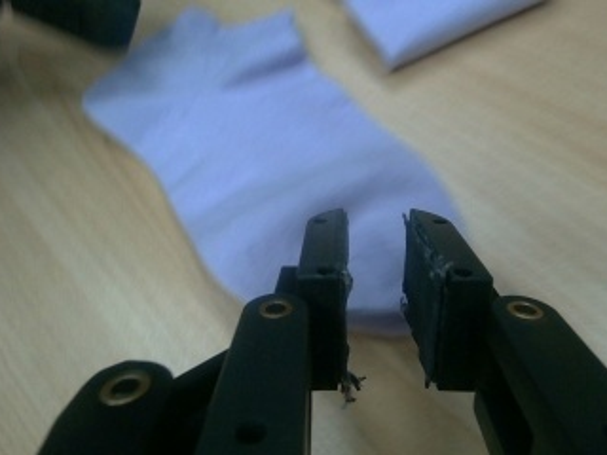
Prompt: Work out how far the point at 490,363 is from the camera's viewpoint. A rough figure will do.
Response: 0.07 m

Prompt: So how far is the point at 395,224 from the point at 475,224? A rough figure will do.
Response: 0.03 m

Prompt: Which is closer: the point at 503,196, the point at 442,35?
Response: the point at 503,196

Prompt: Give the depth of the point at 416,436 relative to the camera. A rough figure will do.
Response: 0.12 m

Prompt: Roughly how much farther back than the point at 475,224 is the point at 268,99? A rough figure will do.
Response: 0.04 m

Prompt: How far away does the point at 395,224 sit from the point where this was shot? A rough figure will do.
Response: 0.12 m

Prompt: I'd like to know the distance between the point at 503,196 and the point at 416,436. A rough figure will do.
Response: 0.08 m

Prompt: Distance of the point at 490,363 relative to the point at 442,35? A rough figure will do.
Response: 0.14 m

